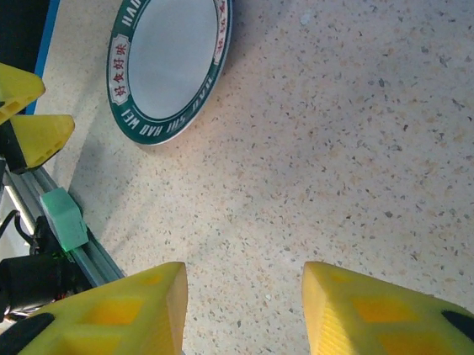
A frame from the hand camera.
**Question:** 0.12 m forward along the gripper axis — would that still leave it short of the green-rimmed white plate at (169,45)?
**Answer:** Yes.

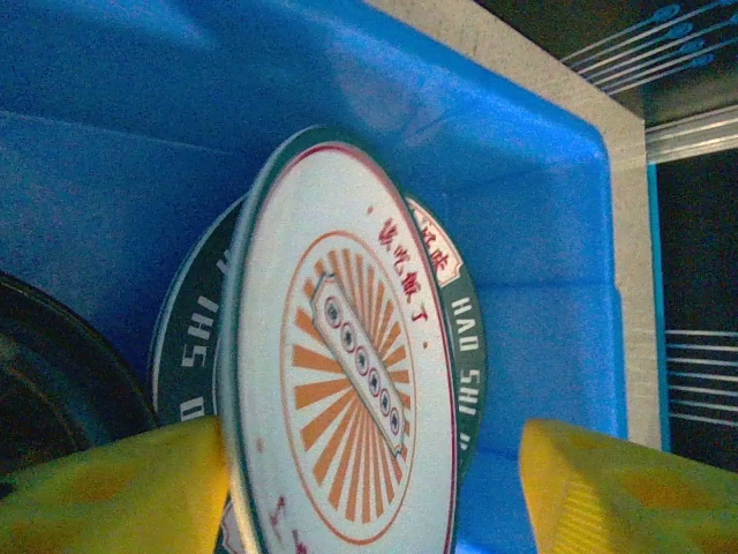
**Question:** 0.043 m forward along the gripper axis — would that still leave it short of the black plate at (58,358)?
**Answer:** No.

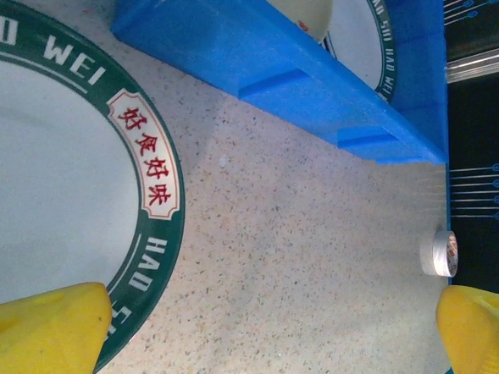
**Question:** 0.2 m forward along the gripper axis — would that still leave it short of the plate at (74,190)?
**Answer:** No.

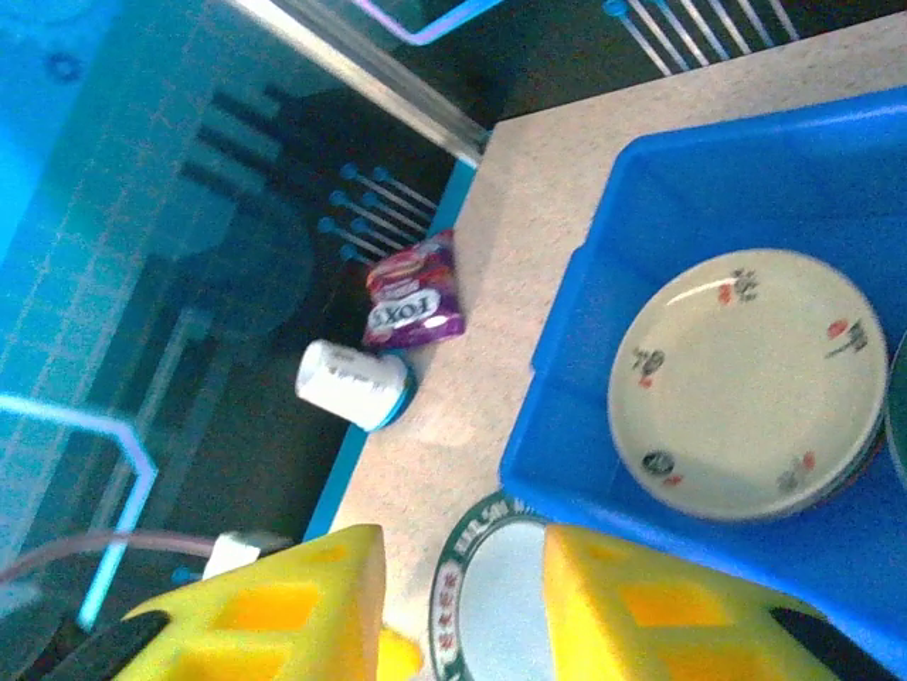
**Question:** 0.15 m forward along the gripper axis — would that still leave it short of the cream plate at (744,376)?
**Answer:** Yes.

